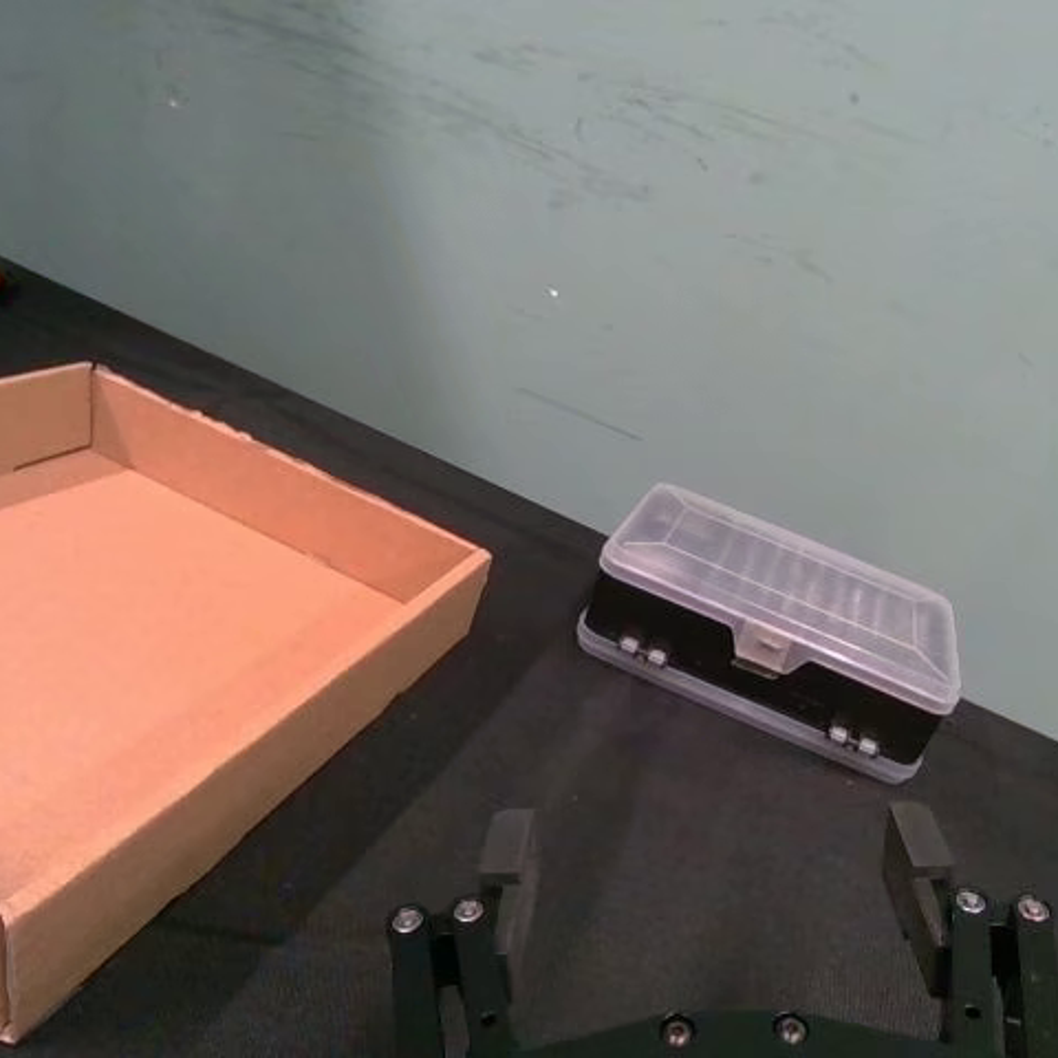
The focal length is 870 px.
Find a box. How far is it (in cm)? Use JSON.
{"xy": [759, 622], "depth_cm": 34.7}
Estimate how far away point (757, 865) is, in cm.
29.7
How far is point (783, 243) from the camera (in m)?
0.63
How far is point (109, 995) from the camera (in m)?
0.20
